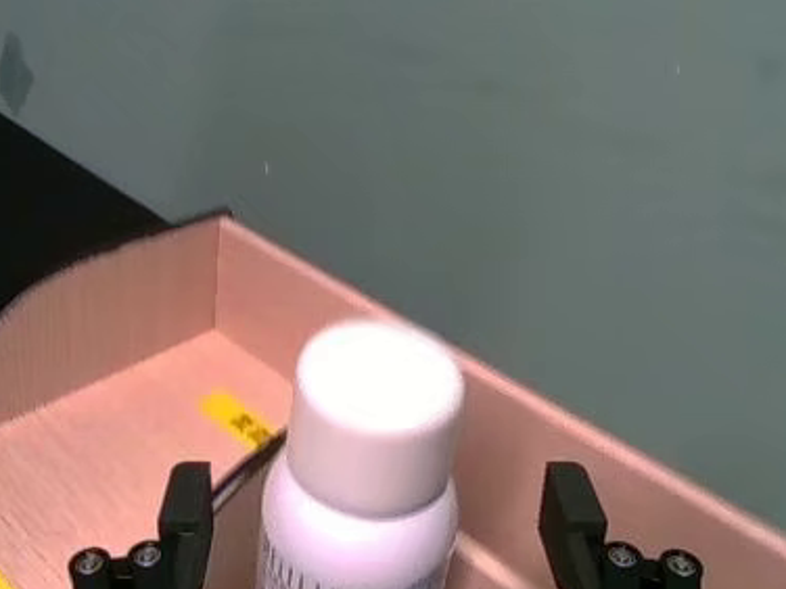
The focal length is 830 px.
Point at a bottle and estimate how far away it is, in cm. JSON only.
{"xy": [360, 493], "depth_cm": 16.0}
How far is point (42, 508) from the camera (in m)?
0.26
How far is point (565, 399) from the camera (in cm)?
41.5
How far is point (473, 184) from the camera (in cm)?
41.8
